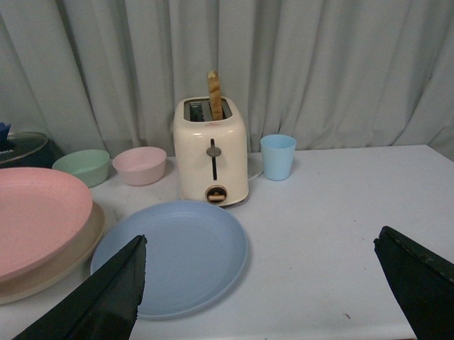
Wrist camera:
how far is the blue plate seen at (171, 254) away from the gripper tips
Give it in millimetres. 363 mm
